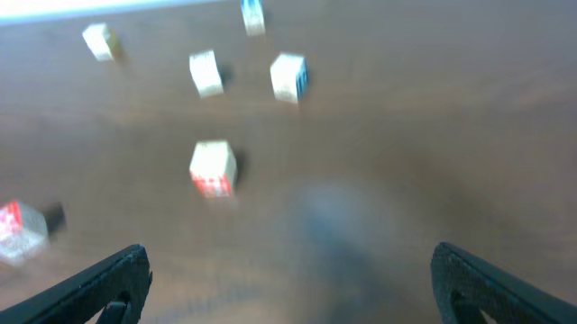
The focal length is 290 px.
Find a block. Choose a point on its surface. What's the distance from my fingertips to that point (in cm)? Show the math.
Where the fingertips would meet: pixel (285, 268), depth: about 9.5 cm
Block: pixel (213, 163), depth: about 24.5 cm
Ahead = object depth - fingertip depth = 24.5 - 9.5 = 15.0 cm
Right of the fingertips: about -6.1 cm
Down from the fingertips: about -3.3 cm
Distance = sqrt(ahead^2 + right^2 + down^2) = sqrt(15.0^2 + (-6.1)^2 + (-3.3)^2) = 16.5 cm
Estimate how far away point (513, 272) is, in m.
0.191
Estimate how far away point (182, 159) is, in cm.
29.3
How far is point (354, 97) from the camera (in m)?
0.316
